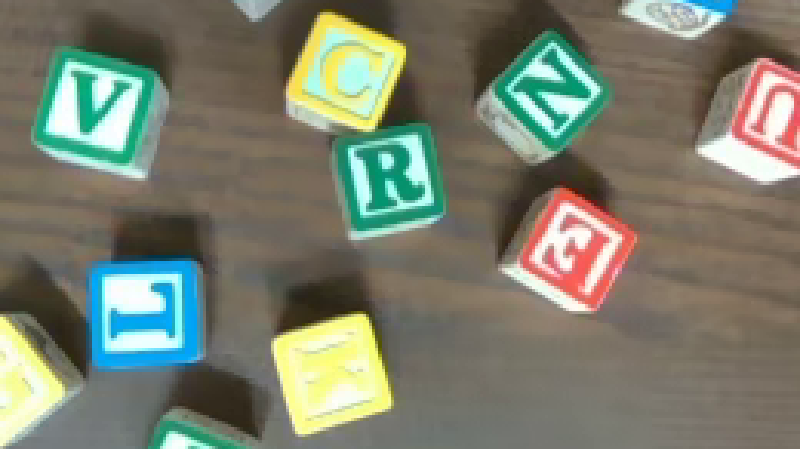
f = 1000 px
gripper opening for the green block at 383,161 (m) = 0.03
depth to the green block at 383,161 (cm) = 31
